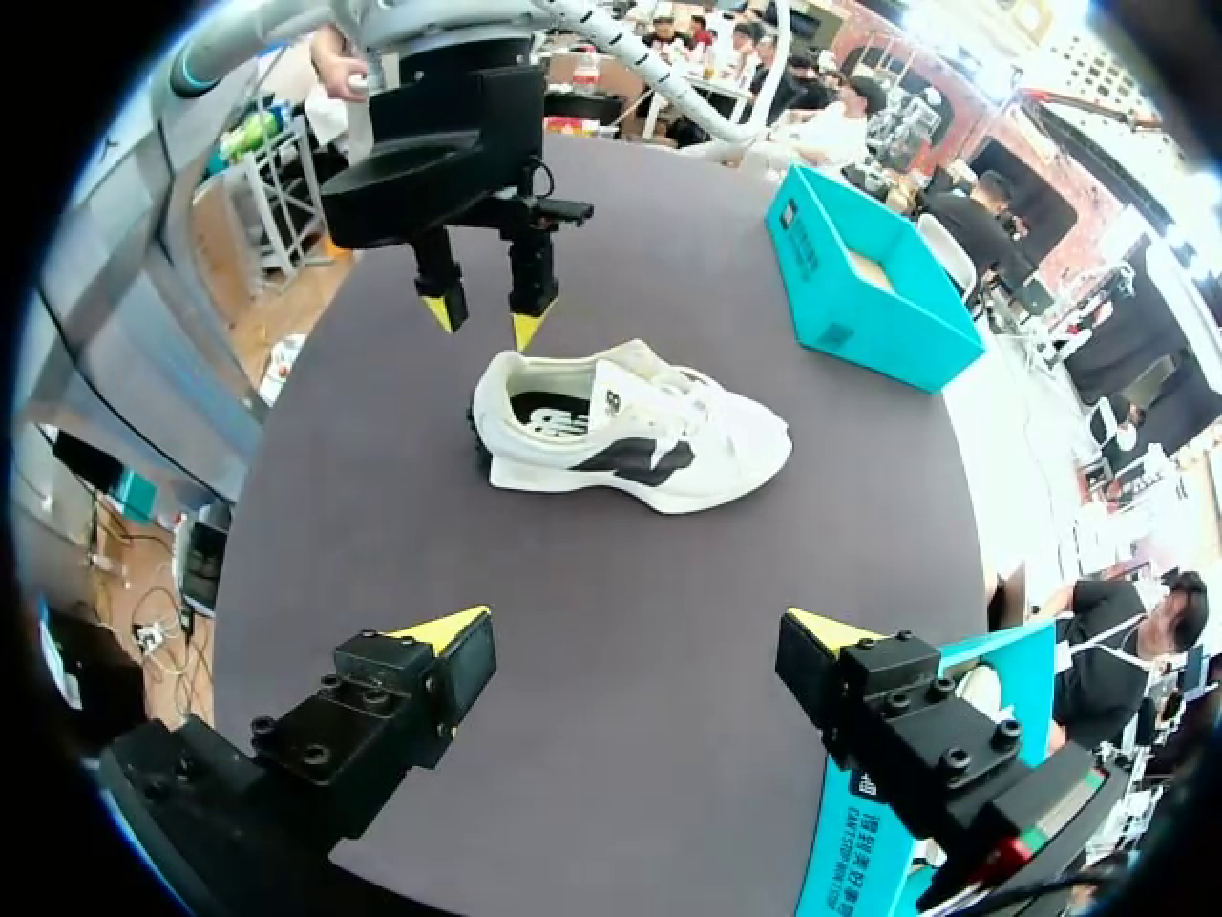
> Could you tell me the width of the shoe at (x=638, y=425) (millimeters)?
122 mm
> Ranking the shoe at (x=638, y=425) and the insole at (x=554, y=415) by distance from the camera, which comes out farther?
the insole
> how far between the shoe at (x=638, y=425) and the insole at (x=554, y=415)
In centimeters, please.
9 cm
